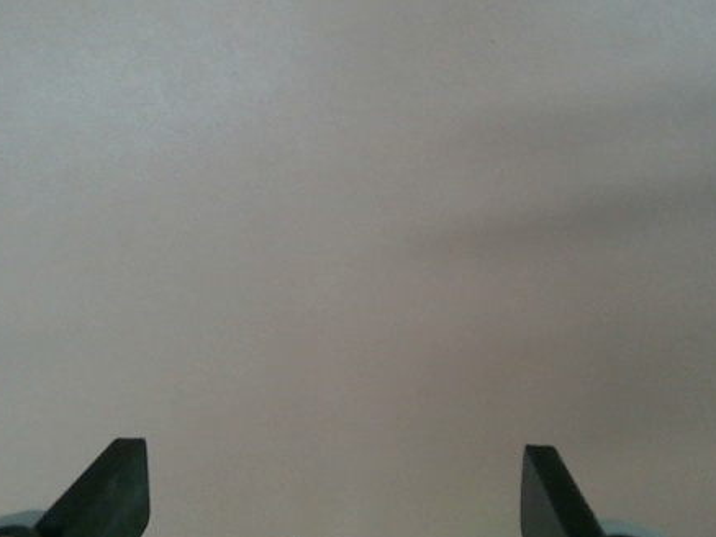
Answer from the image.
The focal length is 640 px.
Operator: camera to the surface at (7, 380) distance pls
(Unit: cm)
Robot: 66.3
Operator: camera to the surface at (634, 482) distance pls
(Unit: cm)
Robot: 68.1
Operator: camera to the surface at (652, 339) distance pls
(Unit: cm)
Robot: 64.0
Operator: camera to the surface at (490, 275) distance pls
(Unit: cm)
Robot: 62.5
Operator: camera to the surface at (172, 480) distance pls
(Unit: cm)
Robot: 69.0
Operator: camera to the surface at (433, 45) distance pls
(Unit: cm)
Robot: 56.9
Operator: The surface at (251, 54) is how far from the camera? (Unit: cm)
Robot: 57.4
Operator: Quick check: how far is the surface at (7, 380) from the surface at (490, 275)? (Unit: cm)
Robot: 50.4
